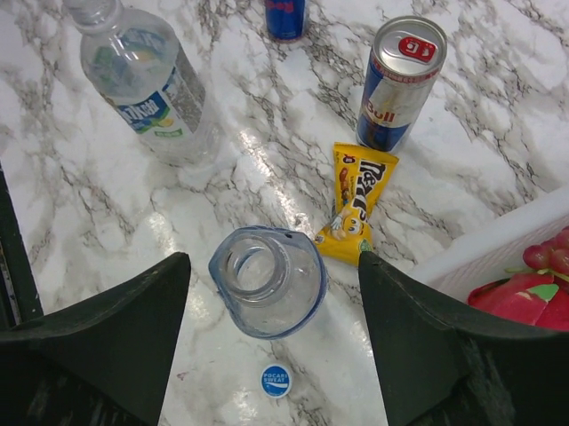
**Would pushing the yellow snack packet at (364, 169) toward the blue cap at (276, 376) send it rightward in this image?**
no

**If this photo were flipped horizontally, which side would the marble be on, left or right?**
right

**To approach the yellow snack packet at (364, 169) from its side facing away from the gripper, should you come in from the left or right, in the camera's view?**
right

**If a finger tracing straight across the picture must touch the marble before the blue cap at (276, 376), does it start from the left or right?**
left

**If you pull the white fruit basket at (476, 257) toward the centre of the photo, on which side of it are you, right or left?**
left

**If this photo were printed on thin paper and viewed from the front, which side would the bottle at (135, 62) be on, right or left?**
left

